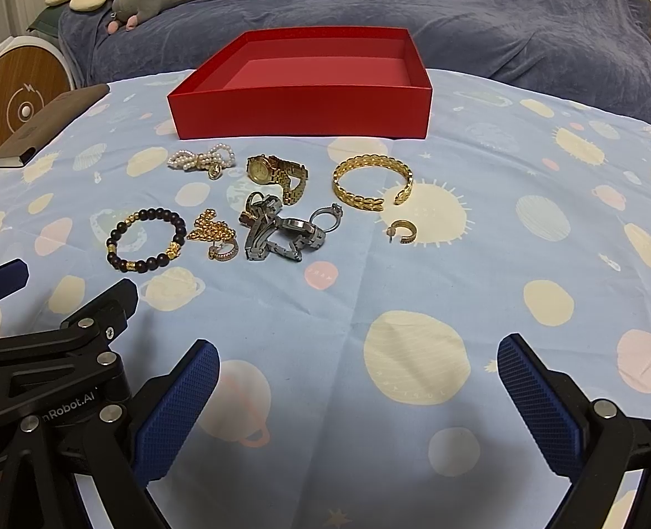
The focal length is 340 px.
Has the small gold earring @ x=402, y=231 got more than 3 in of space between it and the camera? Yep.
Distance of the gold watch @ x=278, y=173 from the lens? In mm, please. Somewhere near 246 mm.
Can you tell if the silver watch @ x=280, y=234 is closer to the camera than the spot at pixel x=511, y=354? Nope.
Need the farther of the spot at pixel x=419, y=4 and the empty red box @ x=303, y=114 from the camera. The spot at pixel x=419, y=4 lies farther out.
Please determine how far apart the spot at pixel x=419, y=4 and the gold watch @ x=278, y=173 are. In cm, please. It's about 83.9 cm.
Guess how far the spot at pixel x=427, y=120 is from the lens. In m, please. The camera is 0.264 m from the spot at pixel x=427, y=120.
